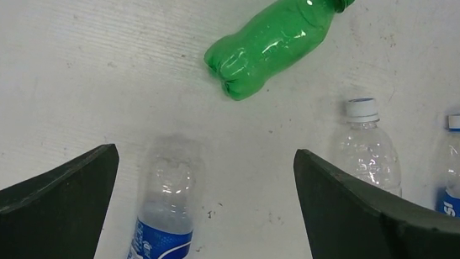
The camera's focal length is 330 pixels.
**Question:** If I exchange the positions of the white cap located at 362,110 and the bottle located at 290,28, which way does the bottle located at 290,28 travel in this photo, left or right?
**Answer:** right

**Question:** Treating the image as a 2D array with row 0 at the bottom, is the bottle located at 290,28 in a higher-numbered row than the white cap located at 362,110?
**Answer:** yes

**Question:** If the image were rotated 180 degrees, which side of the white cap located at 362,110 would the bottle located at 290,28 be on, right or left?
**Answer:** right

